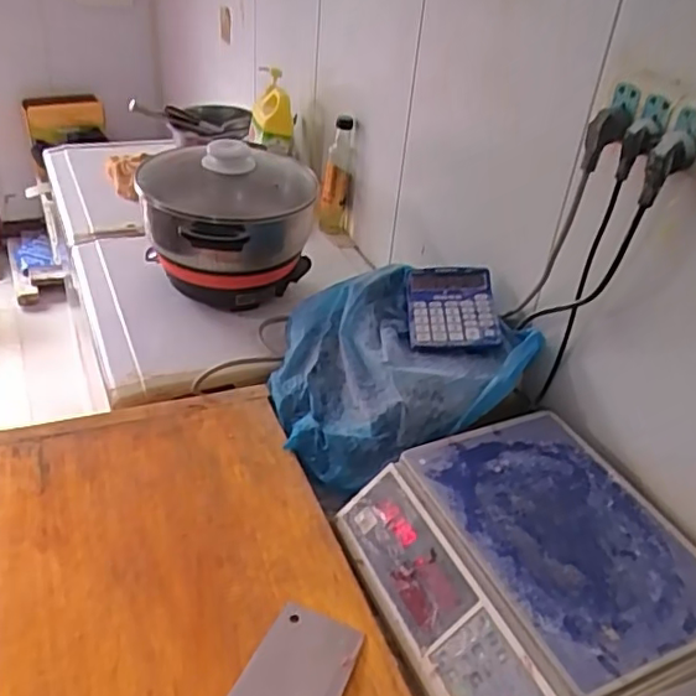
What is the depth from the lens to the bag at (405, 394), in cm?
94.0
